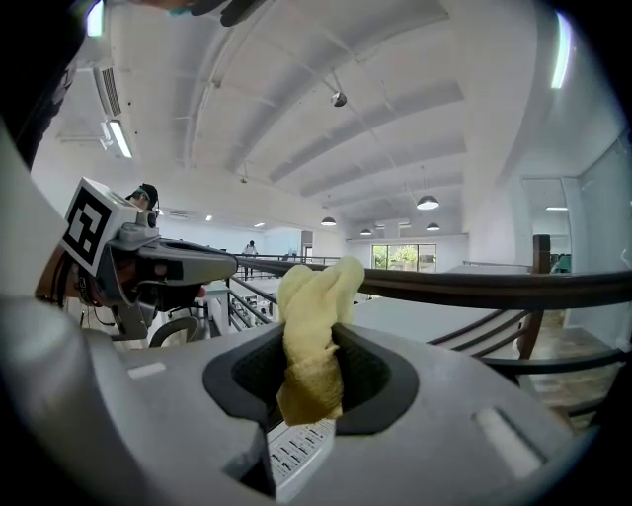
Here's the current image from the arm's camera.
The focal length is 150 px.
(1) how far is the point at column 246, row 119 from the point at column 242, row 127 in real life
Solution: 0.27 metres
(2) Say which is more distant from the camera: the point at column 190, row 262 or the point at column 246, row 119.
Solution: the point at column 246, row 119
(3) For this image, determine the depth of the point at column 337, row 113.
Solution: 2.25 metres
(4) I need to know which of the point at column 226, row 258 and the point at column 357, row 128 is farther from the camera.
Solution: the point at column 357, row 128
(5) What is the distance between the camera and the point at column 386, row 290?
Solution: 0.40 metres
